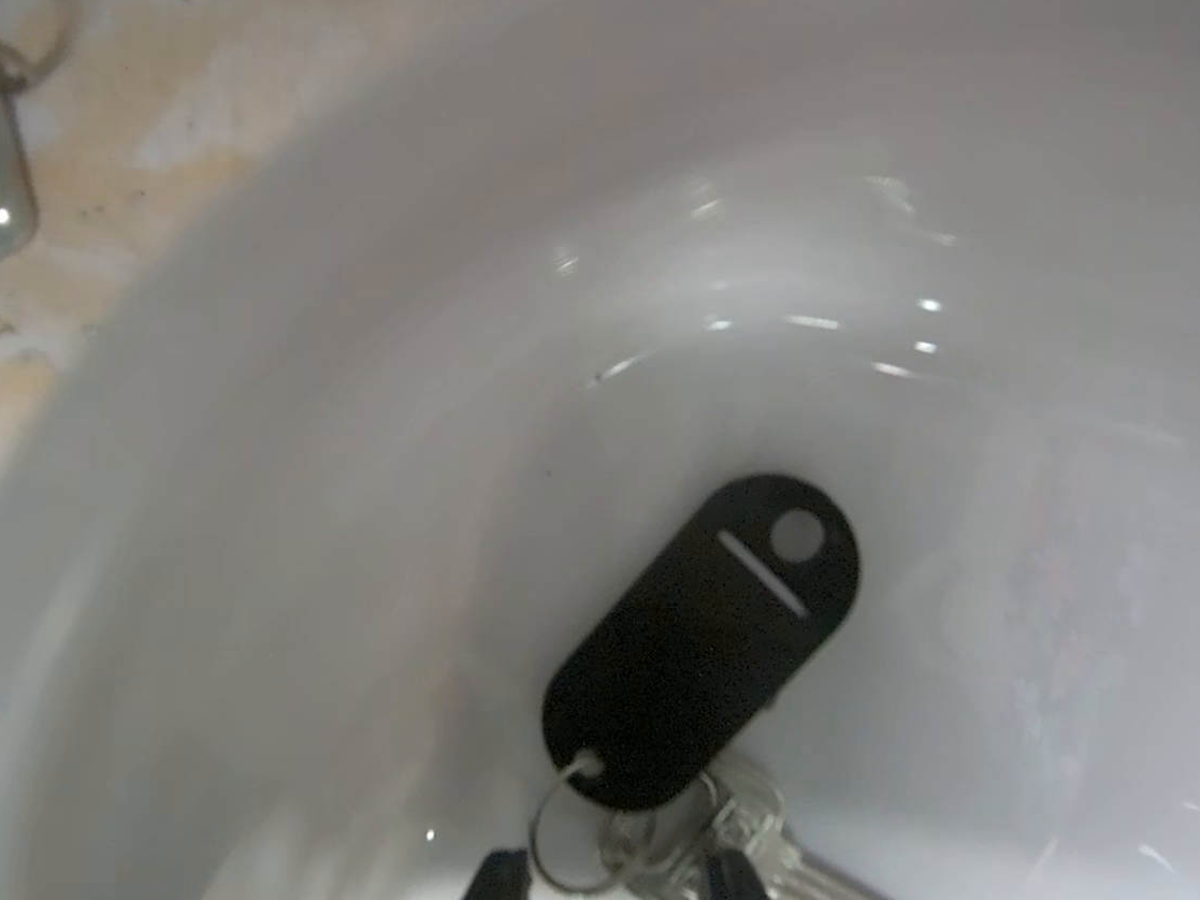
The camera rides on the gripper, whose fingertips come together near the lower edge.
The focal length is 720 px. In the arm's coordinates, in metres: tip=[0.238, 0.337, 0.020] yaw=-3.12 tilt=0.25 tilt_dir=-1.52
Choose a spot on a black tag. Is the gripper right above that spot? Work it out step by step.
Black tag: at (745, 592)
Going straight down, the gripper lands at: (587, 846)
Offset right in the picture: about 0.020 m
Offset up in the picture: about 0.037 m
Picture right, in the arm's axes = (cos(yaw), sin(yaw)) = (cos(-3.12), sin(-3.12)) = (-1.000, -0.022)
Picture up, in the arm's axes = (-sin(yaw), cos(yaw)) = (0.022, -1.000)
Move = offset right * picture right + offset up * picture up = 0.020 * (-1.000, -0.022) + 0.037 * (0.022, -1.000) = (-0.019, -0.037) m
Goal = tip + move = (0.238, 0.337) + (-0.019, -0.037) = (0.219, 0.300) m
Distance to move = sqrt((-0.019)^2 + (-0.037)^2) = 0.042 m
Lined up (within 0.02 m)? 0.042 >= 0.02, so no
